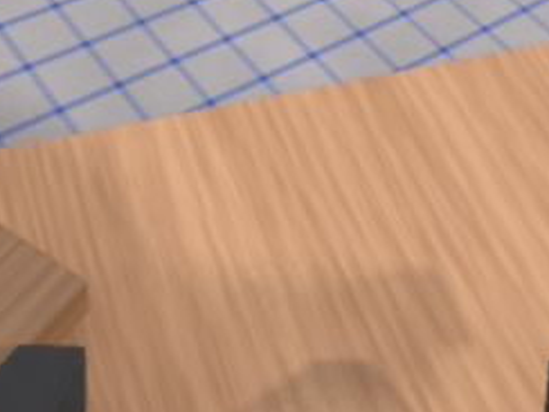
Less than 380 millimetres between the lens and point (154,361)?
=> yep
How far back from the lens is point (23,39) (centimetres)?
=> I'd estimate 20.8 centimetres.
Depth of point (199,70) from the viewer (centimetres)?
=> Close to 21.0 centimetres.
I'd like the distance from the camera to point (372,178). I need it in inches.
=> Maybe 7.7 inches.
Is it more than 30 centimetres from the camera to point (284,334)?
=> nope
